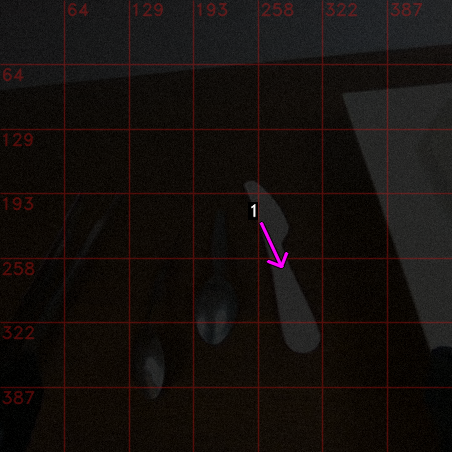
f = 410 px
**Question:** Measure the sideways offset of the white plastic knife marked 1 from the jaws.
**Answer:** 0.034 meters to the right.

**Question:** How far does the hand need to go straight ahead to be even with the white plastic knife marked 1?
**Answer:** 0.186 meters.

